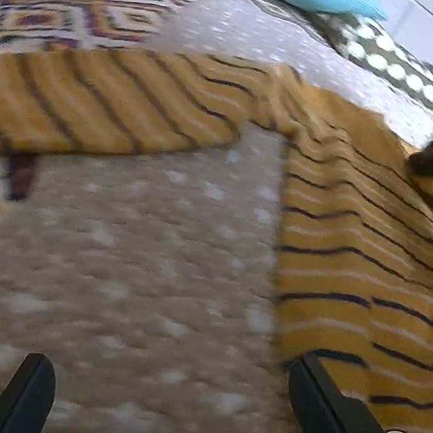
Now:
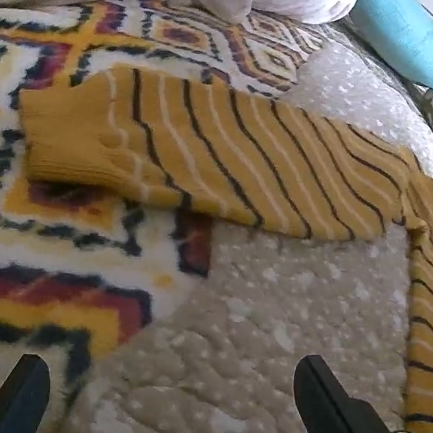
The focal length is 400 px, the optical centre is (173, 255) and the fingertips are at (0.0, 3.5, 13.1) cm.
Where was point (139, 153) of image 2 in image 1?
out of view
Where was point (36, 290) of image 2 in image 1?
out of view
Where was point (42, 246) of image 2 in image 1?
out of view
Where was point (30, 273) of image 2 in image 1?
out of view
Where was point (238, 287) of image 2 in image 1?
[53, 200]
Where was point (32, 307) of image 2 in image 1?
out of view
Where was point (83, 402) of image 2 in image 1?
out of view
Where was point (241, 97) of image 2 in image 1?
[80, 55]
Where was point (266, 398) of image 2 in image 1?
[73, 282]
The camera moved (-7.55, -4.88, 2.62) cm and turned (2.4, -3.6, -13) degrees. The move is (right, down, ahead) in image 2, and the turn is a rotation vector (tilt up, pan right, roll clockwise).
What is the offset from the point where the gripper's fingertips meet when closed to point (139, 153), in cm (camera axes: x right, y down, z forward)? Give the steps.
Same point in image 1: out of view, so can't triangulate
Depth ≈ 21.0 cm
Right of the camera = (x − centre x) × depth ÷ focal length = (139 − 173) × 21.0 ÷ 400 = -1.8 cm
Down from the camera = (y − centre y) × depth ÷ focal length = (153 − 255) × 21.0 ÷ 400 = -5.4 cm
Offset = (right, down, depth) − fingertips = (-1.8, -5.4, 21.0) − (0.0, 3.5, 13.1) = (-1.8, -8.9, 7.9) cm
Between the fingers? no
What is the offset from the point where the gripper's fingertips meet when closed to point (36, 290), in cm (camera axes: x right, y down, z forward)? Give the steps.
Same point in image 1: out of view, so can't triangulate
Depth ≈ 14.3 cm
Right of the camera ≈ -5.1 cm
Down from the camera ≈ 1.3 cm
Offset = (right, down, depth) − fingertips = (-5.1, 1.3, 14.3) − (0.0, 3.5, 13.1) = (-5.1, -2.2, 1.2) cm
Between the fingers? no
